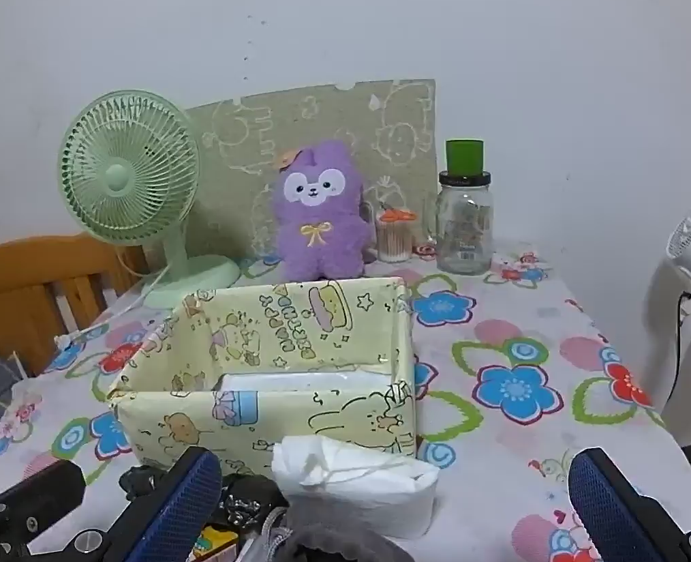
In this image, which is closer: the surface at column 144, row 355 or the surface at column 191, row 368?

Between the surface at column 144, row 355 and the surface at column 191, row 368, the lens is nearest to the surface at column 144, row 355.

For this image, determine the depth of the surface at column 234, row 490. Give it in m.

The surface at column 234, row 490 appears at a camera distance of 0.215 meters.

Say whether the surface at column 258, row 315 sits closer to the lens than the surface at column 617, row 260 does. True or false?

true

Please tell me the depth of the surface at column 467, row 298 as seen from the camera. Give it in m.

The camera sees the surface at column 467, row 298 at a depth of 0.512 meters.

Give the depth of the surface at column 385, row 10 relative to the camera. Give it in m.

The camera depth at the surface at column 385, row 10 is 0.569 meters.

